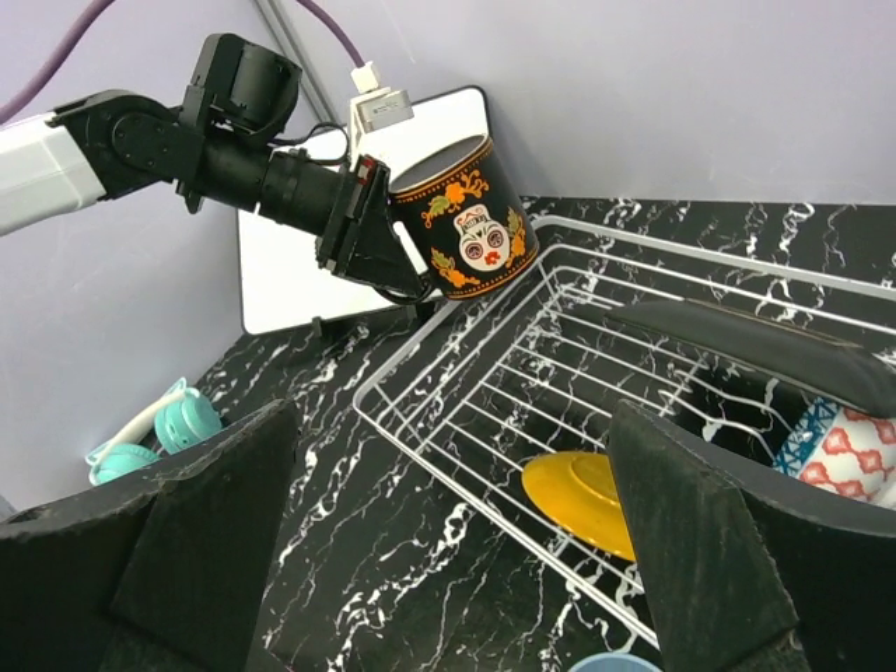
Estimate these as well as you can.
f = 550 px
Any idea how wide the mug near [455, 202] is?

roughly 9.6 centimetres

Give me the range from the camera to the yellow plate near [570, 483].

38.2 centimetres, roughly.

